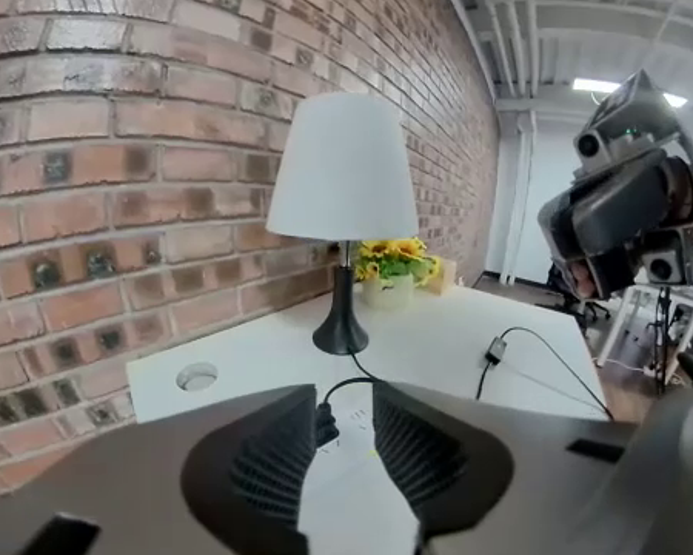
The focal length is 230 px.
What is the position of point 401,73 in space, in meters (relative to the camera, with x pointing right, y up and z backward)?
(0.186, 0.665, -0.601)

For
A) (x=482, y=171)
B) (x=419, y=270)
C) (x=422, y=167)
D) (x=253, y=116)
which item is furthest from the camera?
(x=482, y=171)

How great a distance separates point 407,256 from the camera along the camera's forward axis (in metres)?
0.452

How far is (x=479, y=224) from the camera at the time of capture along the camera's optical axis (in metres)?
2.195

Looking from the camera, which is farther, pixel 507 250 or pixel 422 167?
pixel 507 250

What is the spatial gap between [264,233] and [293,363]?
233mm

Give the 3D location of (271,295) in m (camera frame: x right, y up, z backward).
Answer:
(-0.150, -0.036, -0.453)

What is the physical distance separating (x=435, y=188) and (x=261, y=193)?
0.888 m

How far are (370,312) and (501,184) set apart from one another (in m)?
3.384

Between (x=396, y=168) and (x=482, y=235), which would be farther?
(x=482, y=235)

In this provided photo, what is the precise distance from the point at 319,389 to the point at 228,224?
28.7 centimetres

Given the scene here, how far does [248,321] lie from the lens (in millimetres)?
421

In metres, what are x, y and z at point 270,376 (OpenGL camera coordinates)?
(-0.101, -0.134, -0.289)

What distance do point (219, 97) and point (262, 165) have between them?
0.432 ft

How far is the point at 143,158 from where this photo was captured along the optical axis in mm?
222

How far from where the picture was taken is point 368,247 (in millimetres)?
499

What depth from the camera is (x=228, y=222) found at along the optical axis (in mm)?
346

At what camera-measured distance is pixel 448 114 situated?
3.244 ft

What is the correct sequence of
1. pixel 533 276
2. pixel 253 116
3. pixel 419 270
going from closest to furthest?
pixel 253 116 → pixel 419 270 → pixel 533 276

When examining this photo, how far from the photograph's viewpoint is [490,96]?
1902mm

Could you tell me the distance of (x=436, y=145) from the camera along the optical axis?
3.033 ft

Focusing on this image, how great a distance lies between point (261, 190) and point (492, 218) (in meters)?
3.458

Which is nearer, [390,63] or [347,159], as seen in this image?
[347,159]
